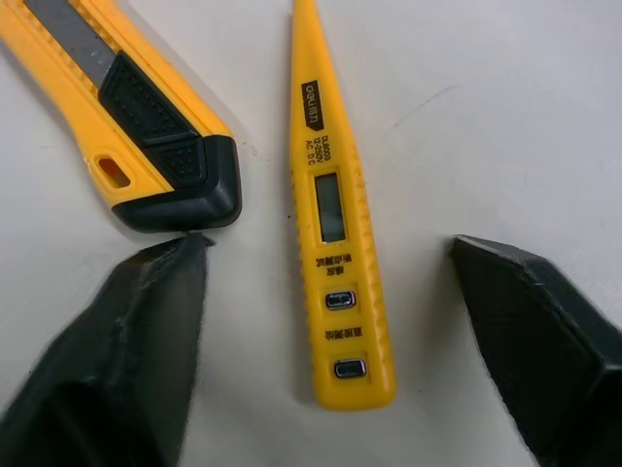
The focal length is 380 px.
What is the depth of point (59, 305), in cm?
10.2
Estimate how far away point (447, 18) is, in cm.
11.5
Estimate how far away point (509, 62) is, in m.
0.113
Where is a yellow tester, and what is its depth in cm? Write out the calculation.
Pixel: (351, 345)
Endpoints: (296, 208), (365, 200)
Size in the image = sqrt((365 - 296)^2 + (208 - 200)^2) = 69 px
Actual size: about 1.7 cm
Depth = focal length * actual size / size in the image = 380 * 1.7 / 69 = 9.4 cm
